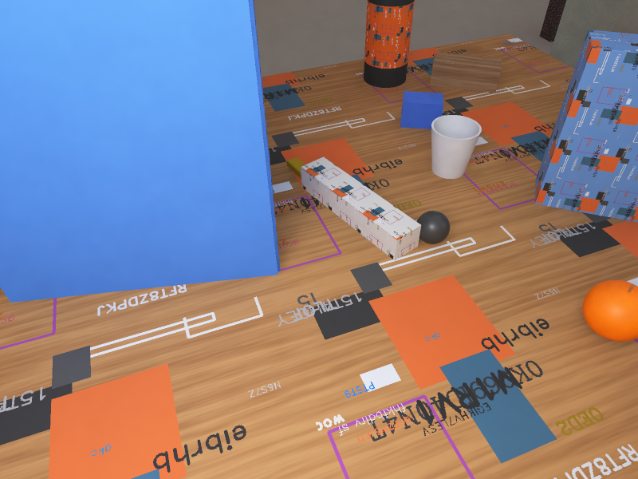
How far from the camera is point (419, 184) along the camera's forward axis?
0.739m

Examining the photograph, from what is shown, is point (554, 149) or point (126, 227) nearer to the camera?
point (126, 227)

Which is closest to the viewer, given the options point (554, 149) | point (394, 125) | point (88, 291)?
point (88, 291)

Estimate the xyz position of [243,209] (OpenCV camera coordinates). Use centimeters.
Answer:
(-8.2, -3.3, 52.9)

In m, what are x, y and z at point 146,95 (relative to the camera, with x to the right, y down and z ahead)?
(-0.153, -0.128, 0.429)

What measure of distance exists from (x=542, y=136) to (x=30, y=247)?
786mm

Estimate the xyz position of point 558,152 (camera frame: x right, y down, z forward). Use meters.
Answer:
(0.316, -0.115, 0.638)

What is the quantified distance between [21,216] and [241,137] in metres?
0.245

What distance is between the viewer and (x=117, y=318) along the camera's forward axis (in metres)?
0.559

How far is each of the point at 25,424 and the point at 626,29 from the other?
1.304m

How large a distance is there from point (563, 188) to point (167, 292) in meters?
0.545

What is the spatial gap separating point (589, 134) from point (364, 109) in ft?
1.358

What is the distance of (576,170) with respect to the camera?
646 millimetres

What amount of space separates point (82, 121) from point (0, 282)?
9.72 inches

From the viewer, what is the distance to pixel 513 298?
571mm

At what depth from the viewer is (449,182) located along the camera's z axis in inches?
29.21

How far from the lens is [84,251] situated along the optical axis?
0.540 meters

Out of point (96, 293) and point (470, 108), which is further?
point (470, 108)

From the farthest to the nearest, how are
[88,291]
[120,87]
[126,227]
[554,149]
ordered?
[554,149]
[88,291]
[126,227]
[120,87]

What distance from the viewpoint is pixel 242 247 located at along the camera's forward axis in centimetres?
56.7

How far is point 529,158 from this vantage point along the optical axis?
30.95 inches

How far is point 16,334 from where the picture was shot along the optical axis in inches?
21.47

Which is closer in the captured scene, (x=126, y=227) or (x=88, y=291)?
(x=126, y=227)
